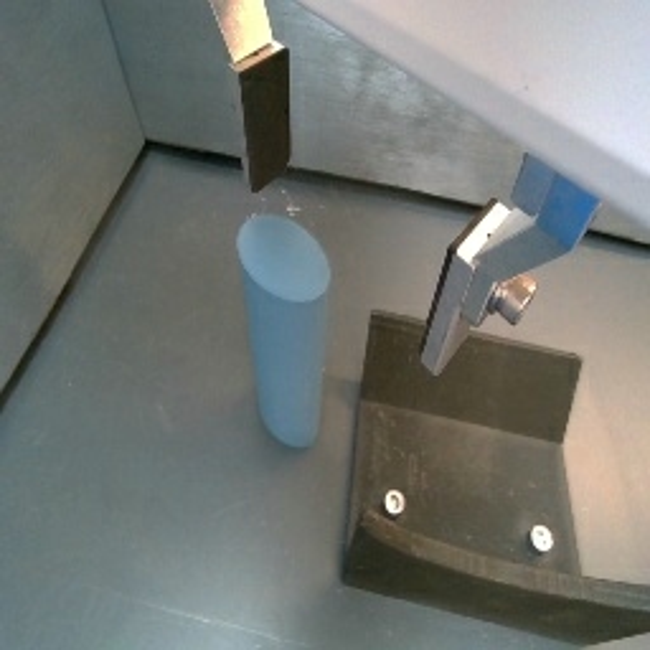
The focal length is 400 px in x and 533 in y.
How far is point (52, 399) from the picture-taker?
23.6cm

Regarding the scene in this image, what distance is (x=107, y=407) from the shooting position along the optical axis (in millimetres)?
236

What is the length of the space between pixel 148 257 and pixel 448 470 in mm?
230

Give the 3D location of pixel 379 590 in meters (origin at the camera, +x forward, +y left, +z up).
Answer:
(0.191, -0.030, -0.095)

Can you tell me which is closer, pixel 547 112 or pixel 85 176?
pixel 547 112

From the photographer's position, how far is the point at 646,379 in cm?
26.0

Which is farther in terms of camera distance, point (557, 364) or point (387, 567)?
point (557, 364)

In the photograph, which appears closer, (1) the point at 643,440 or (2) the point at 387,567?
(2) the point at 387,567

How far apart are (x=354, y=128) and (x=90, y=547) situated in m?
0.279

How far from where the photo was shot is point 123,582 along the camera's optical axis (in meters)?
0.194

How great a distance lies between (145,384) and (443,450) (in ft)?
0.589

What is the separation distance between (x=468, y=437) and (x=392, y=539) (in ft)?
0.339

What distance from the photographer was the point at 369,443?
225 millimetres

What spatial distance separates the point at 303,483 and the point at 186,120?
0.250m

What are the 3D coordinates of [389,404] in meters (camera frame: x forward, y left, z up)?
(0.236, -0.043, -0.034)

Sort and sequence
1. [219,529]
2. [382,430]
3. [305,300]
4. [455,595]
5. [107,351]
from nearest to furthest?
[305,300] → [455,595] → [219,529] → [382,430] → [107,351]

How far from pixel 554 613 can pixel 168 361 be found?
22.4 cm

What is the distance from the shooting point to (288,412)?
0.204 meters

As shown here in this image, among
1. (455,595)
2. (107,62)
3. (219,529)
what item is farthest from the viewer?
(107,62)

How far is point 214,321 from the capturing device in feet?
0.877

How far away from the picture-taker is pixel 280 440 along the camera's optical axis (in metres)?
0.228

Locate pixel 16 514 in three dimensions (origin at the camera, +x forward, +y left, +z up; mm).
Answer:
(206, 158, -73)

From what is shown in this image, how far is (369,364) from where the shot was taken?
233 mm
